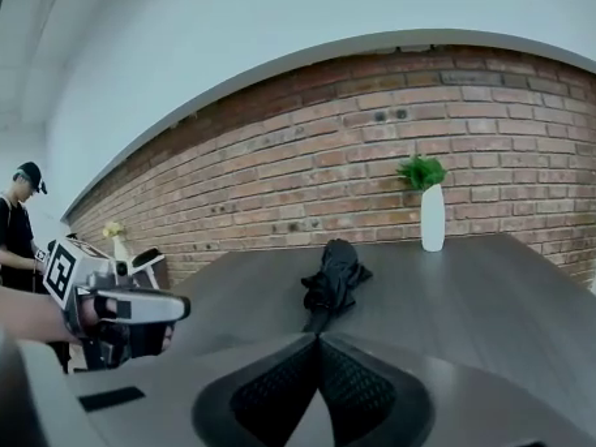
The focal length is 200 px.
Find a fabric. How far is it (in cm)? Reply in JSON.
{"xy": [329, 296], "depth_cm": 36.7}
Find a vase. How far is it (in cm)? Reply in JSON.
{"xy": [431, 200], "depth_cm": 53.9}
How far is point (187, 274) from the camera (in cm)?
109.1
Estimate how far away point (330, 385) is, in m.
0.090
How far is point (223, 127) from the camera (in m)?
0.743
